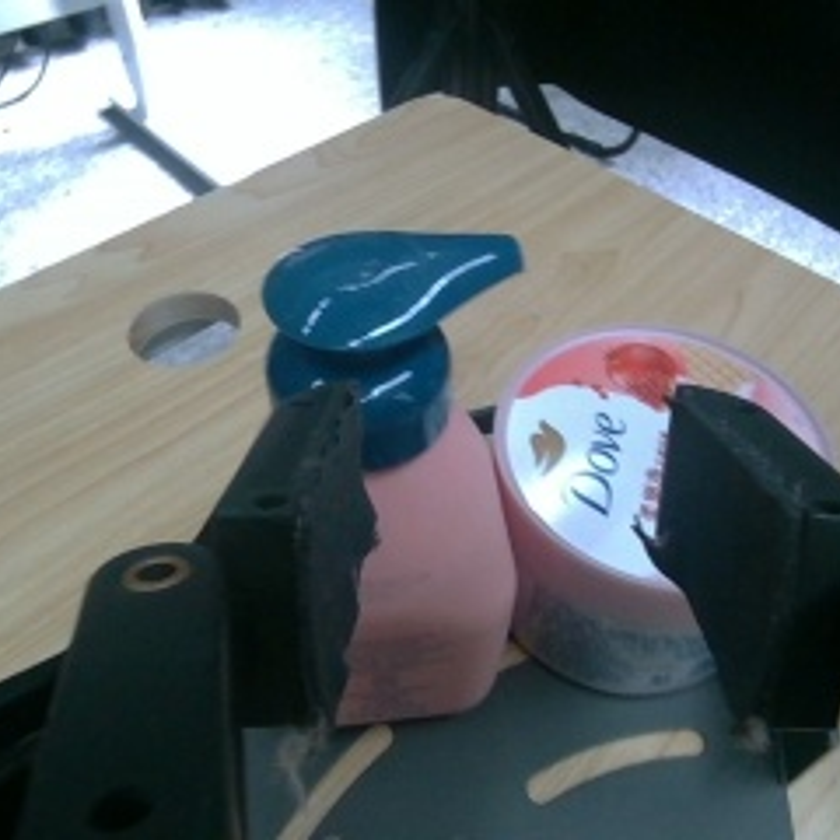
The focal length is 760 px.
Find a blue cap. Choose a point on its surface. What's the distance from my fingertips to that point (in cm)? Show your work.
Where the fingertips would meet: at (509, 471), depth: about 11.4 cm
Blue cap: at (365, 288), depth: about 13.7 cm
Ahead = object depth - fingertip depth = 13.7 - 11.4 = 2.3 cm
Right of the fingertips: about -2.4 cm
Down from the fingertips: about -3.1 cm
Total distance = sqrt(ahead^2 + right^2 + down^2) = sqrt(2.3^2 + (-2.4)^2 + (-3.1)^2) = 4.5 cm
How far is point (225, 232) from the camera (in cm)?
39.4
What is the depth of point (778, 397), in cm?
22.6
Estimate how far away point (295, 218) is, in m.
0.404
